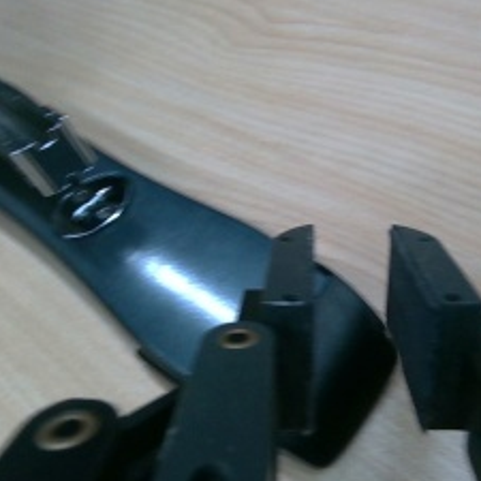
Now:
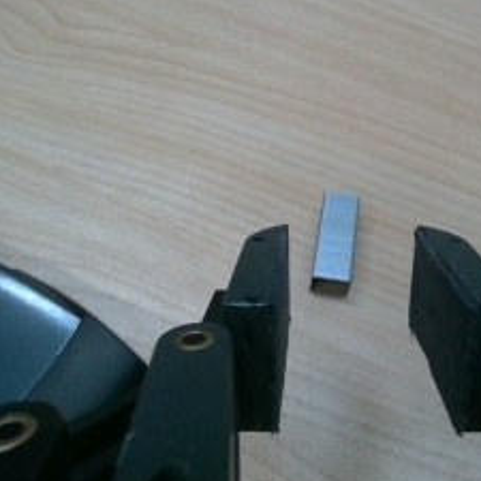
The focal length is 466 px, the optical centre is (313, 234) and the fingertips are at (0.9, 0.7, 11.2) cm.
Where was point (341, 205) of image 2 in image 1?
out of view
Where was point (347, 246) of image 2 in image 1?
out of view
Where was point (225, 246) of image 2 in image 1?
[446, 217]
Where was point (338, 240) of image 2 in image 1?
out of view
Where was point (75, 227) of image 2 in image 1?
[296, 196]
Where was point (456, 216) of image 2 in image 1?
out of view
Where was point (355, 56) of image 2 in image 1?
out of view
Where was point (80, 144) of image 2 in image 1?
[294, 122]
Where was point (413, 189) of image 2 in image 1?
out of view
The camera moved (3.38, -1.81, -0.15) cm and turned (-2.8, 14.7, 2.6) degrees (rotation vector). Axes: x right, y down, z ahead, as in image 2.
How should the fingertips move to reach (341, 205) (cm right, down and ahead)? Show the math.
Same point in image 1: out of view, so can't triangulate
Depth by eye ≈ 16.2 cm
Right of the camera = (x - centre x) * depth / focal length = (341 - 313) * 16.2 / 466 = 1.0 cm
Down from the camera = (y - centre y) * depth / focal length = (205 - 234) * 16.2 / 466 = -1.0 cm
Offset = (right, down, depth) - fingertips = (1.0, -1.0, 16.2) - (0.9, 0.7, 11.2) = (0.1, -1.7, 5.0) cm
Between the fingers? no
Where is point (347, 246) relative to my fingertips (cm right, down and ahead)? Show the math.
Same point in image 1: out of view, so can't triangulate
Depth by eye ≈ 15.3 cm
Right of the camera = (x - centre x) * depth / focal length = (347 - 313) * 15.3 / 466 = 1.1 cm
Down from the camera = (y - centre y) * depth / focal length = (246 - 234) * 15.3 / 466 = 0.4 cm
Offset = (right, down, depth) - fingertips = (1.1, 0.4, 15.3) - (0.9, 0.7, 11.2) = (0.2, -0.3, 4.1) cm
Between the fingers? no
